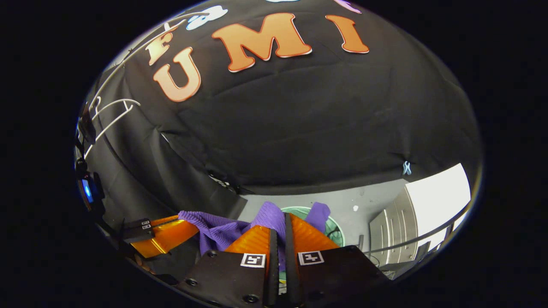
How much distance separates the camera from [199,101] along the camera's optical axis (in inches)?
22.72

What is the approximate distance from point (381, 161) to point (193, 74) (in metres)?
1.352

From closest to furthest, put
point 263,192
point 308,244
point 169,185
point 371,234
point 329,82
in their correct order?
point 308,244 → point 329,82 → point 371,234 → point 169,185 → point 263,192

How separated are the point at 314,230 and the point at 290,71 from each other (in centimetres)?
62.7

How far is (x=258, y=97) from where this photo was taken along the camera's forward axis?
1.894ft

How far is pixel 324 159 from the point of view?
0.846m

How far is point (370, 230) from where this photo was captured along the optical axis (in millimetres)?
658

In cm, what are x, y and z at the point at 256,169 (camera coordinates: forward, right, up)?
(94.6, -13.4, -9.2)

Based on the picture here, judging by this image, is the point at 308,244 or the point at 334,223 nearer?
the point at 308,244

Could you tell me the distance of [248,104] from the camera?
23.69 inches

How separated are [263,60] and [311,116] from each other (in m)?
0.387

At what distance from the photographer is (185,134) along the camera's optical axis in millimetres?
737

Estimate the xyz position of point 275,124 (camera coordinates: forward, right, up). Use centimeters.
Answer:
(68.5, -0.2, 19.2)

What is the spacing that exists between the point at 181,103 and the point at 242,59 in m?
0.432

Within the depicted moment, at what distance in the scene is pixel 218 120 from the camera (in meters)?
0.667

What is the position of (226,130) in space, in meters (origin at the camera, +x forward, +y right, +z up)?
(0.719, -0.273, 0.171)

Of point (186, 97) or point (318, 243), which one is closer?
point (318, 243)

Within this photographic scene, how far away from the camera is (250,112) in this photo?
0.634 meters

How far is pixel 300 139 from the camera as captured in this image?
29.29 inches

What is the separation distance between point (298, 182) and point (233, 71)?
3.116 feet

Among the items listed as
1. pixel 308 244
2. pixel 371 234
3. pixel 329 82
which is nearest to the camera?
pixel 308 244

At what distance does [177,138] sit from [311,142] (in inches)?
34.72
